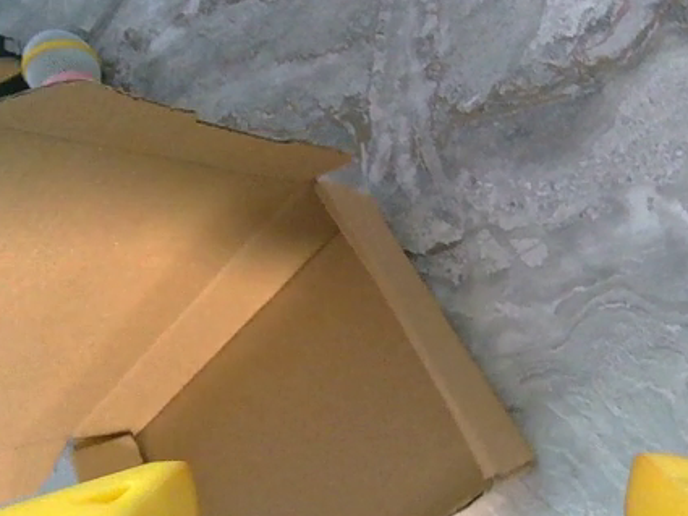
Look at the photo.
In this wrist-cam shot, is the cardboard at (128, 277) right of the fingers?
no
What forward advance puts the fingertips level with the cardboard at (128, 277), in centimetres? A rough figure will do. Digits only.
15
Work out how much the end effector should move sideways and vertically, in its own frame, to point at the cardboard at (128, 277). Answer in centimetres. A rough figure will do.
left by 11, then down by 4
